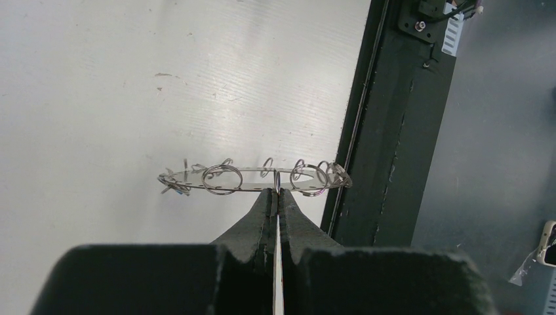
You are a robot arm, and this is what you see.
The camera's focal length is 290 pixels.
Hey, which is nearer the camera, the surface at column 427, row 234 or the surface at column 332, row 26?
The surface at column 332, row 26.
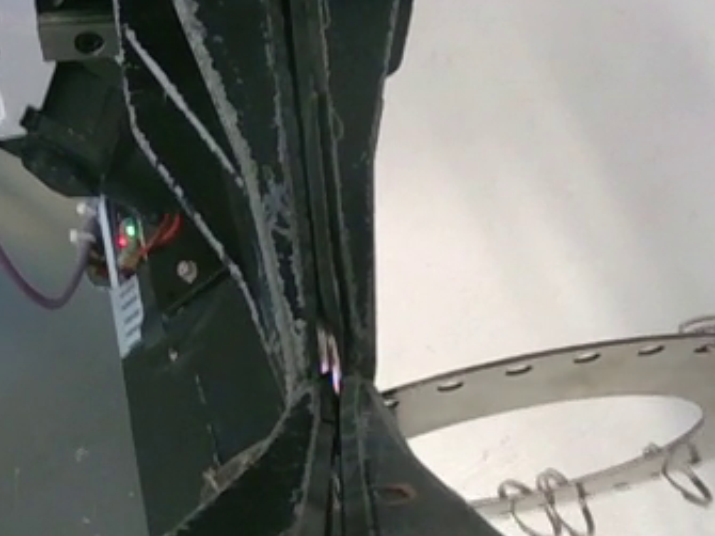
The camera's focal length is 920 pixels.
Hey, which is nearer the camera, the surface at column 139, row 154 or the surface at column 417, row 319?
The surface at column 417, row 319.
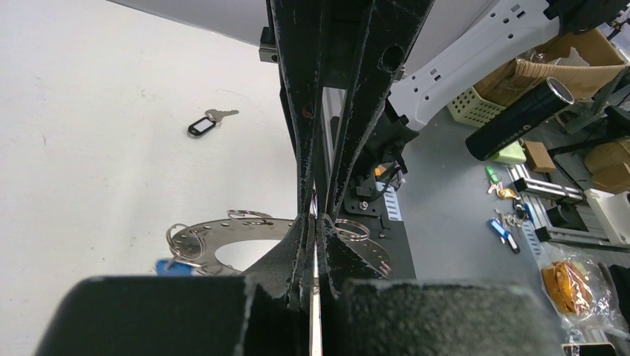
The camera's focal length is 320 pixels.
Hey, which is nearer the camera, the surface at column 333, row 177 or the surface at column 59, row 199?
The surface at column 333, row 177.
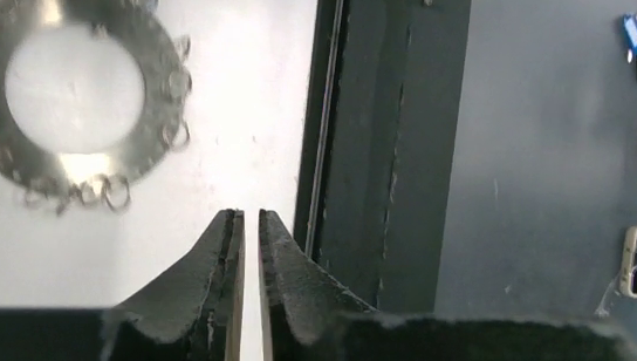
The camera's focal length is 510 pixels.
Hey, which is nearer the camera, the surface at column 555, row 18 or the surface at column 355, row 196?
The surface at column 355, row 196.
